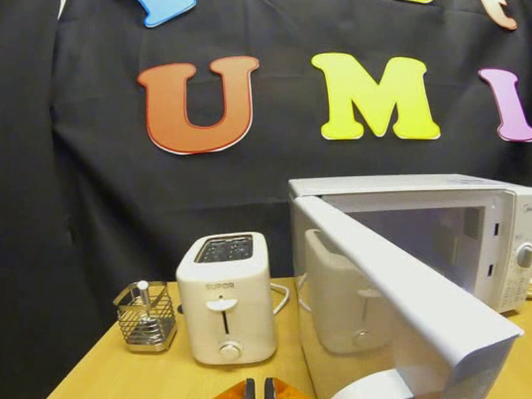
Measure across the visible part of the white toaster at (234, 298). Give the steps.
Physical size ≈ 11.0 cm
Opposite edges: (181, 304), (271, 295)
Size in the image = √((271 - 181)² + (304 - 295)²) = 90 px
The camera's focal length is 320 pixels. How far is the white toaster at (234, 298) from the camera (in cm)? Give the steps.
Distance from the camera = focal length · physical size / size in the image = 320 · 11.0 / 90 = 39.1 cm
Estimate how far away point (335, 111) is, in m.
0.69
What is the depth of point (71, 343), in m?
0.68
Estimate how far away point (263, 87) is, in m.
0.67
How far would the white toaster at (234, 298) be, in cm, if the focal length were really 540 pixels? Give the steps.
Distance from the camera = focal length · physical size / size in the image = 540 · 11.0 / 90 = 66.0 cm
